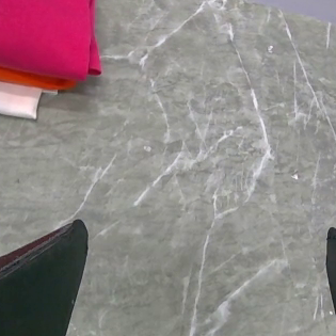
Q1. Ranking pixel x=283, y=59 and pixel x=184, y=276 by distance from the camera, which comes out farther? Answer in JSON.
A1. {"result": "pixel x=283, y=59"}

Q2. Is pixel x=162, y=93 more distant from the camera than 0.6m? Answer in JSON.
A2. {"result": false}

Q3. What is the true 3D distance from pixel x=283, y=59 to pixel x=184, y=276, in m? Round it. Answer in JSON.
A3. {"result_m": 0.35}

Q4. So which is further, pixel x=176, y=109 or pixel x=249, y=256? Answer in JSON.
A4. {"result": "pixel x=176, y=109"}

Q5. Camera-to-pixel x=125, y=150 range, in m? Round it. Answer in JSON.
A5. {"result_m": 0.44}

